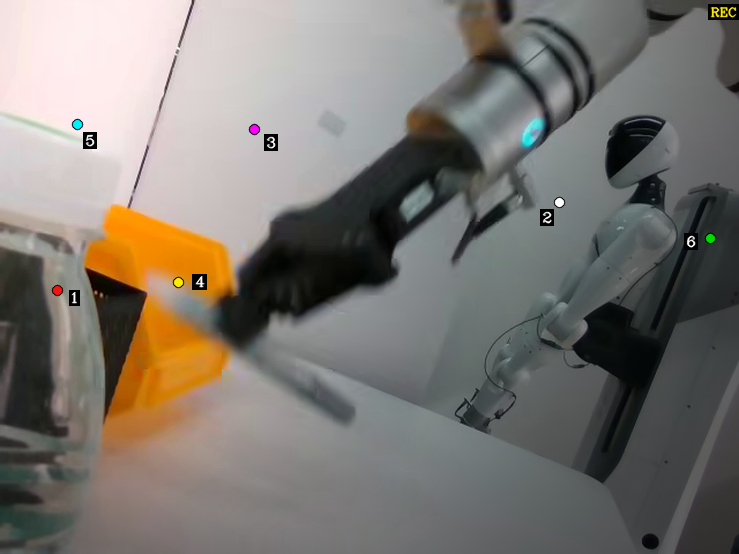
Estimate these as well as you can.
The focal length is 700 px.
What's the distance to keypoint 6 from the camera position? 187.6 centimeters.
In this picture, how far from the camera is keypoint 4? 53.1 centimeters.
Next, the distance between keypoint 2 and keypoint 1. 241.3 centimeters.
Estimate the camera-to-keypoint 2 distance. 243.0 centimeters.
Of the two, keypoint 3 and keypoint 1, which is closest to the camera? Keypoint 1.
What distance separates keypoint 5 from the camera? 68.0 centimeters.
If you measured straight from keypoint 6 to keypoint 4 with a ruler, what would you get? 171.5 centimeters.
